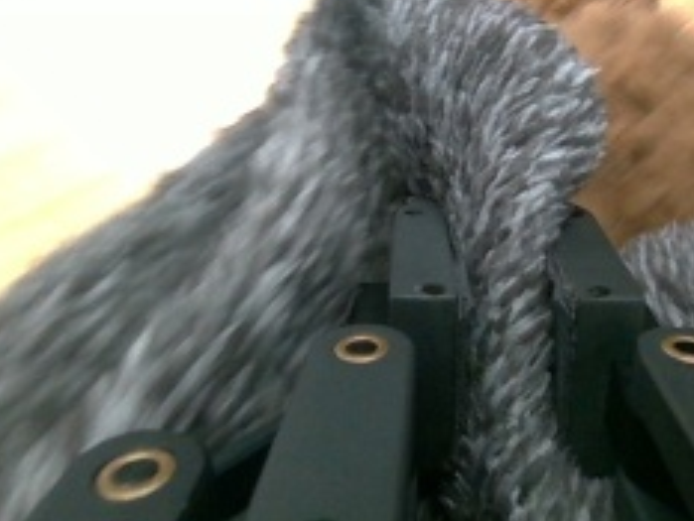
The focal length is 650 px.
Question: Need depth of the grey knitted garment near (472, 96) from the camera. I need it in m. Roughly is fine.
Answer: 0.10 metres.

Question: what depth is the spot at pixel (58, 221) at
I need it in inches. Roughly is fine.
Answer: 11 inches.

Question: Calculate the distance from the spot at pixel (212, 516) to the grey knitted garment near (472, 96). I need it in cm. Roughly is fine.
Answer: 7 centimetres.

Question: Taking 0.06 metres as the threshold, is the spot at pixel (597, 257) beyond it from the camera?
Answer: Yes.

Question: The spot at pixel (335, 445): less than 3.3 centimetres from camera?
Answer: No.

